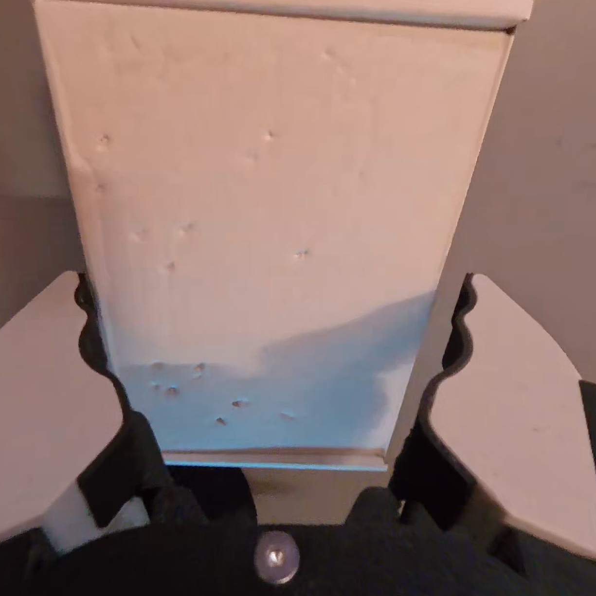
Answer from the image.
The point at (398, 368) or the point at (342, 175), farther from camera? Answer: the point at (398, 368)
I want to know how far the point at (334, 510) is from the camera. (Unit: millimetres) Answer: About 276 millimetres.
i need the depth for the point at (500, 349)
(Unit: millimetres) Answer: Somewhere near 92 millimetres.
